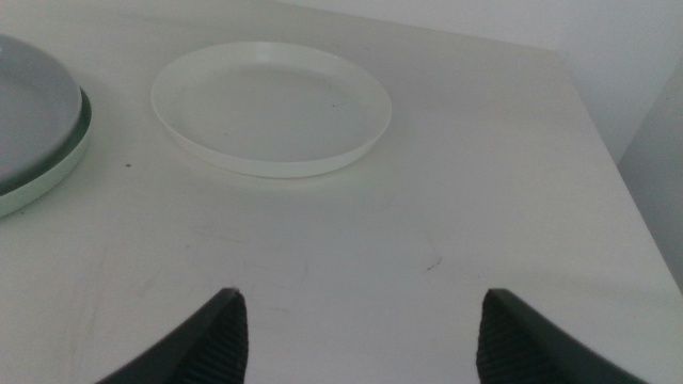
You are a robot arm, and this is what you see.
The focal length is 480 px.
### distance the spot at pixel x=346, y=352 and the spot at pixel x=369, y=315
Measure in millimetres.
It comes to 27 mm.

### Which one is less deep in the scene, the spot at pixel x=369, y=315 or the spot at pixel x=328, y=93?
The spot at pixel x=369, y=315 is closest.

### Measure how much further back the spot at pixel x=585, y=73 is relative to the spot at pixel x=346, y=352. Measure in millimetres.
354 mm farther.

